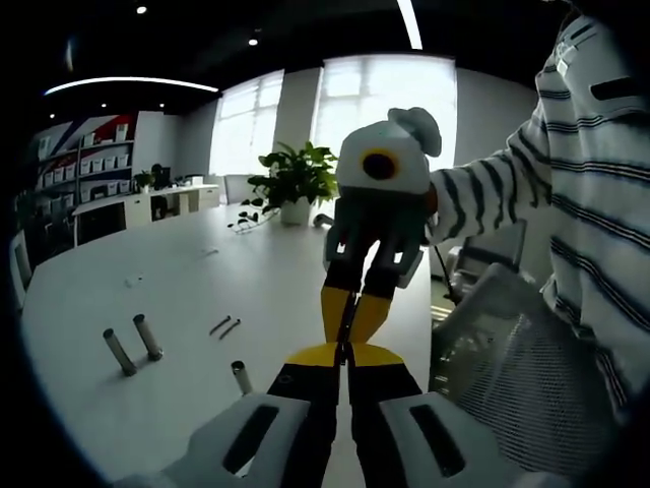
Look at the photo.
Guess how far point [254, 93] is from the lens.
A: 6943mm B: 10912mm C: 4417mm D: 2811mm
D
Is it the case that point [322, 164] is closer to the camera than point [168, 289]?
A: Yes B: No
B
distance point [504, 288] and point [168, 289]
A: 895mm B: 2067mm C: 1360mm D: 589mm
D
